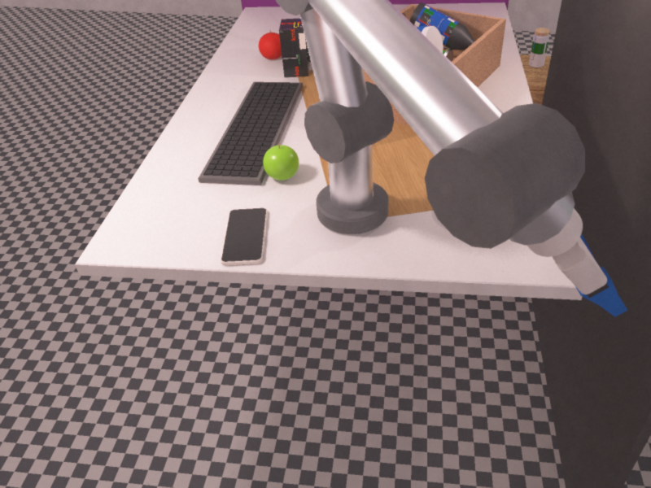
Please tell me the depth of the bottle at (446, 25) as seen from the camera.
roughly 1.44 metres
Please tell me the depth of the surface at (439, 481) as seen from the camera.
roughly 1.64 metres
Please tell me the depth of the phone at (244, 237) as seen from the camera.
roughly 1.04 metres
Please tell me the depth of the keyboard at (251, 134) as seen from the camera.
roughly 1.30 metres
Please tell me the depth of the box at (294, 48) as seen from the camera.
roughly 1.49 metres
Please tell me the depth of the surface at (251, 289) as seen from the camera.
roughly 2.26 metres
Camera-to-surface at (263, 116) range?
roughly 1.36 metres
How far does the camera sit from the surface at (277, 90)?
roughly 1.45 metres
